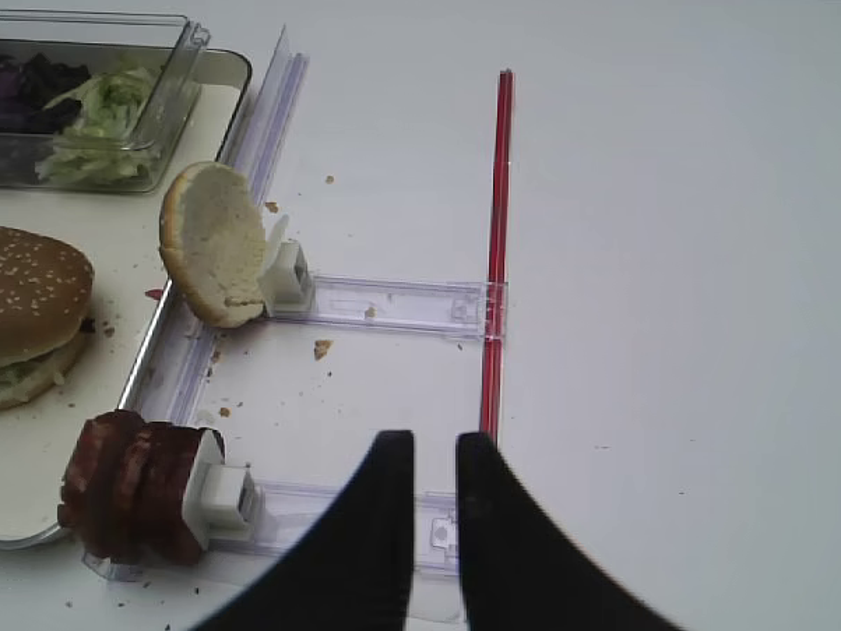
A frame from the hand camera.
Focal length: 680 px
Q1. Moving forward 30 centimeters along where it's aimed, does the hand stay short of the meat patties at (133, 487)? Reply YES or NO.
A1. NO.

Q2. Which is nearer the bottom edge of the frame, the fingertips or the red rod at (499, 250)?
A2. The fingertips.

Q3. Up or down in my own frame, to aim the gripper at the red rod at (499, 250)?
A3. down

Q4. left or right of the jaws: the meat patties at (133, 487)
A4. left

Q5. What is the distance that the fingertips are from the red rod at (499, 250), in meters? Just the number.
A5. 0.322

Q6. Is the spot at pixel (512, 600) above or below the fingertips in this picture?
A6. Below.

